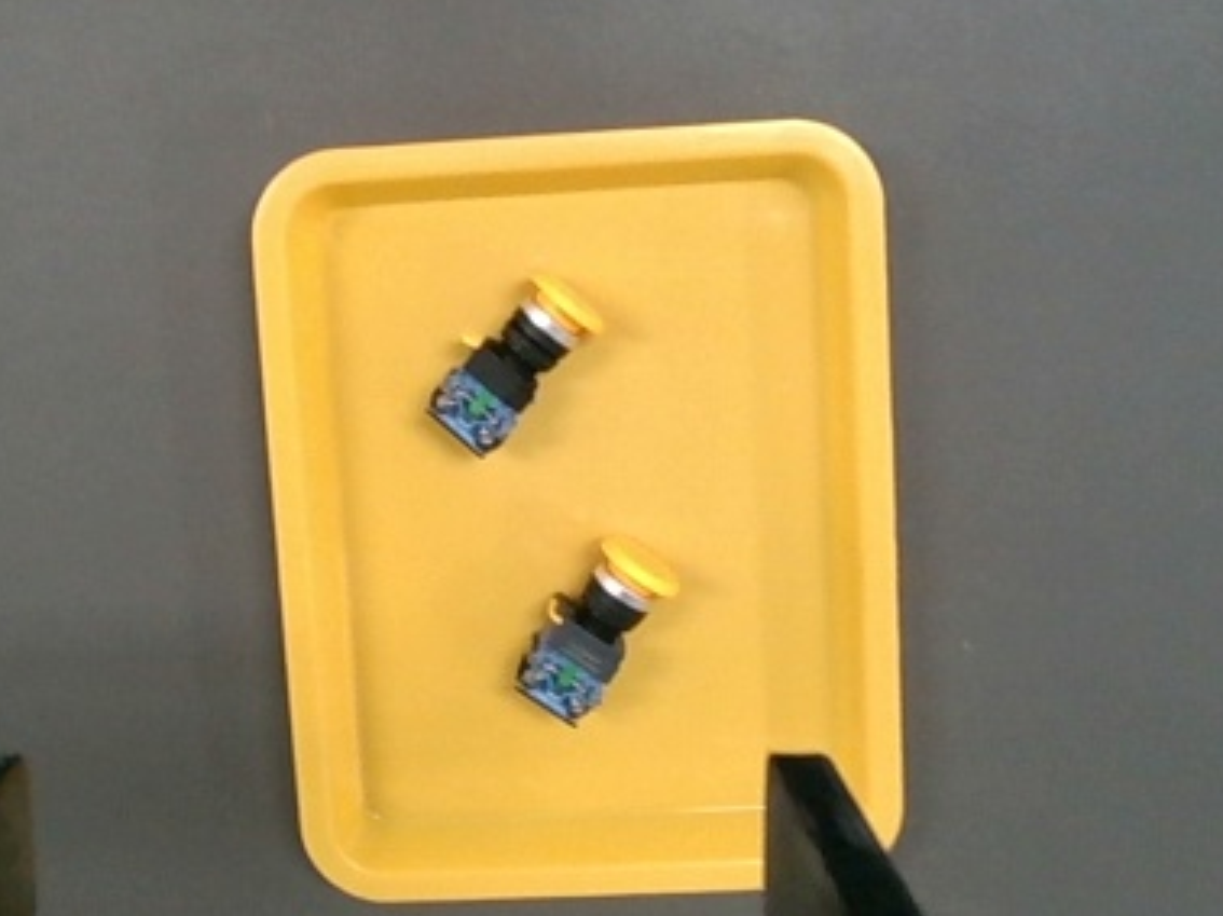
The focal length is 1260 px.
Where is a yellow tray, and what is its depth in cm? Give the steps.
Location: (716, 432)
Edges: (562, 137), (608, 890)
Span in the image = sqrt((608 - 562)^2 + (890 - 137)^2) = 754 px
True span ≈ 33.2 cm
Distance = focal length * true span / span in the image = 1260 * 33.2 / 754 = 55.5 cm
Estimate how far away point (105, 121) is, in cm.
56.7
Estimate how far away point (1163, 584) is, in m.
0.556
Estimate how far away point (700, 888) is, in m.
0.554
